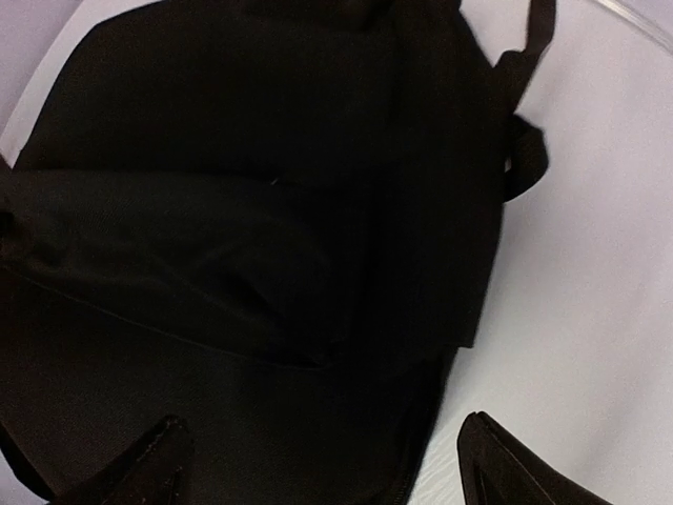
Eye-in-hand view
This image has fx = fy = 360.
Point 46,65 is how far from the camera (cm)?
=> 43.9 centimetres
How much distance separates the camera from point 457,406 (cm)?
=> 21.7 centimetres
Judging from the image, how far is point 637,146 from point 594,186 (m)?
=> 0.059 metres
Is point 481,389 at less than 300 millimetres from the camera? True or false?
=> true
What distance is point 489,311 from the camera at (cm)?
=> 21.9 centimetres
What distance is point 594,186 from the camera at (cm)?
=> 20.5 centimetres
